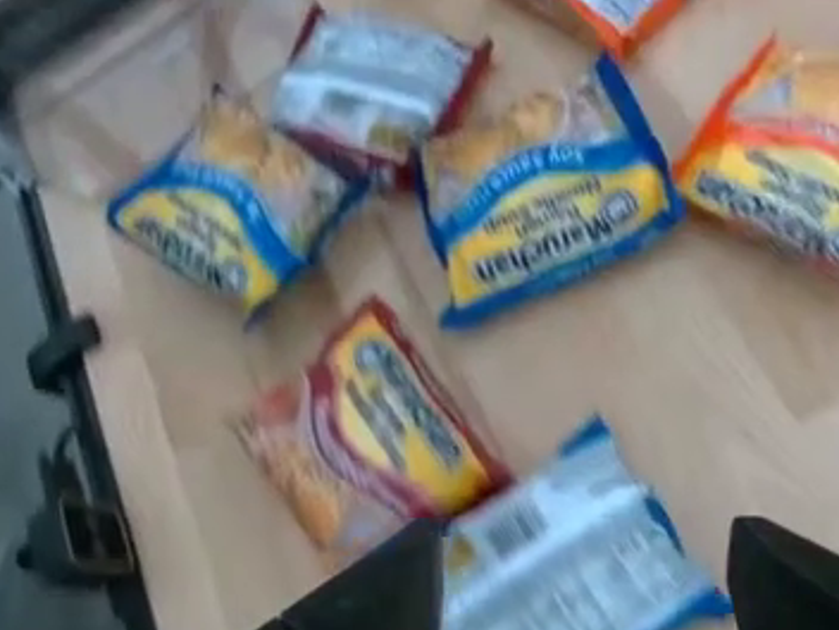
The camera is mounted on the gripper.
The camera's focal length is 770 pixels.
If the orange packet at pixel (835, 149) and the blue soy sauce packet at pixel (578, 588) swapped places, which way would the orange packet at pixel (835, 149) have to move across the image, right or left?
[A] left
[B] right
A

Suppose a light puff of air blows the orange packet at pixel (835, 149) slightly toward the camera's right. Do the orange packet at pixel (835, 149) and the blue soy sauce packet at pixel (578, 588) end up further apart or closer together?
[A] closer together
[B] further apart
B

